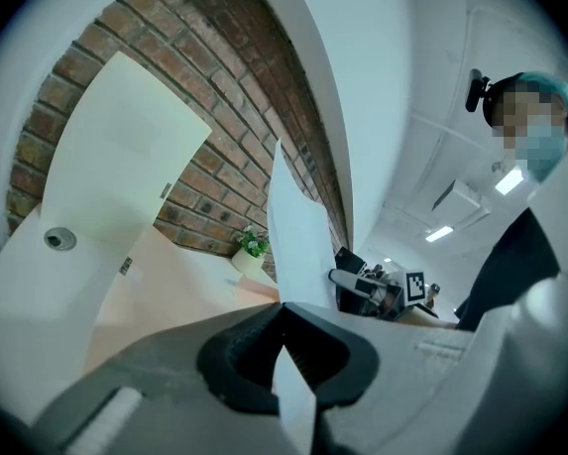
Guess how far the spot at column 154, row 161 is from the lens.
The spot at column 154, row 161 lies at roughly 21.2cm from the camera.

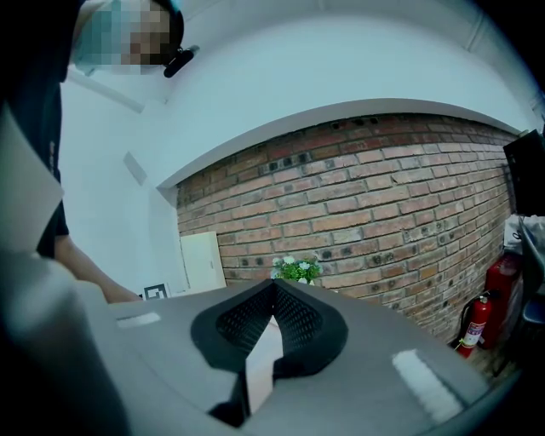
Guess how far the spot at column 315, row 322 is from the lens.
The spot at column 315, row 322 lies at roughly 5.1cm from the camera.

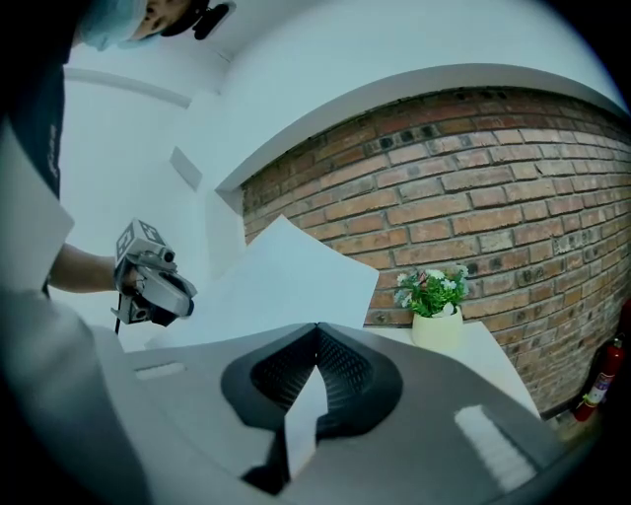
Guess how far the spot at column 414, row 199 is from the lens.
The spot at column 414, row 199 lies at roughly 36.5cm from the camera.

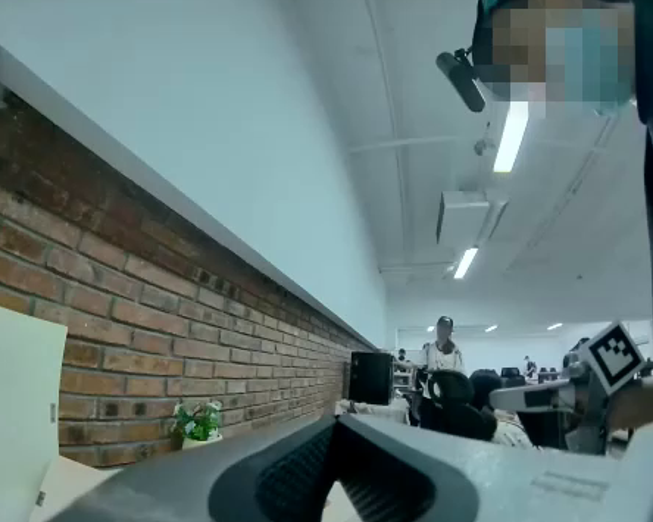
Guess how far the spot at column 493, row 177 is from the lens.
The spot at column 493, row 177 lies at roughly 221.6cm from the camera.

